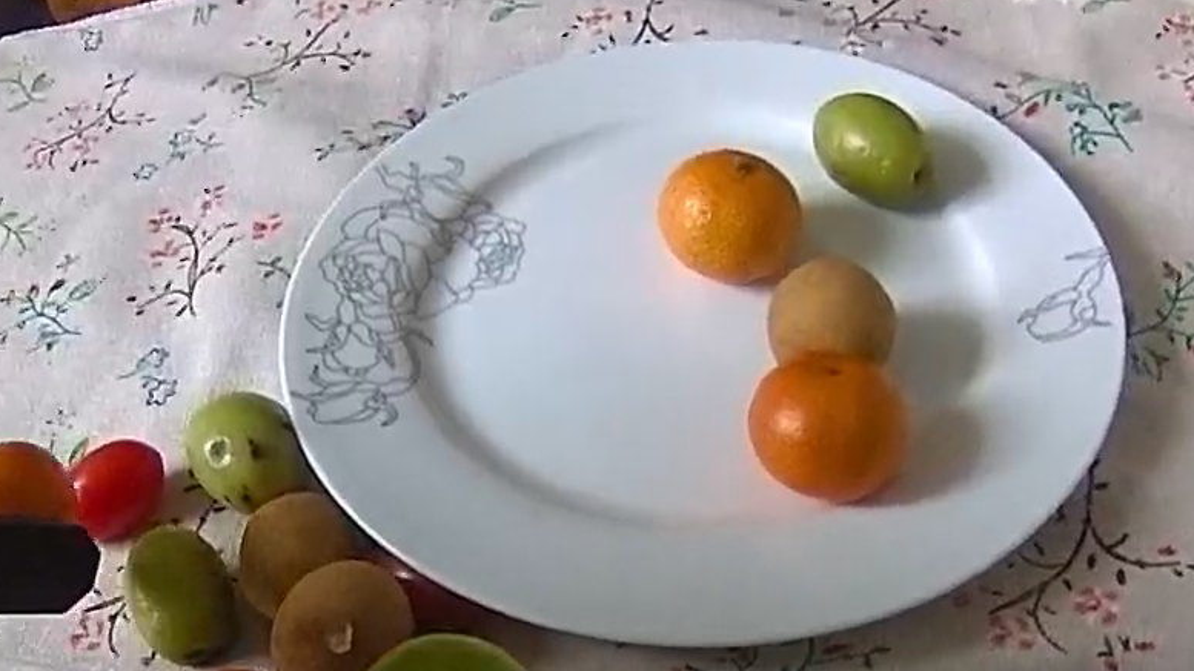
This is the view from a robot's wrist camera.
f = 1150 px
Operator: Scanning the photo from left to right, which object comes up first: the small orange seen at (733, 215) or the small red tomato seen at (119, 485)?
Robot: The small red tomato.
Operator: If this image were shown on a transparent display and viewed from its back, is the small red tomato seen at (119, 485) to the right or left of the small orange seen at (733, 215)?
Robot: Right.
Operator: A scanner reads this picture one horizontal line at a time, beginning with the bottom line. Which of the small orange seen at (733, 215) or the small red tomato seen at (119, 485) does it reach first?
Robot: The small red tomato.
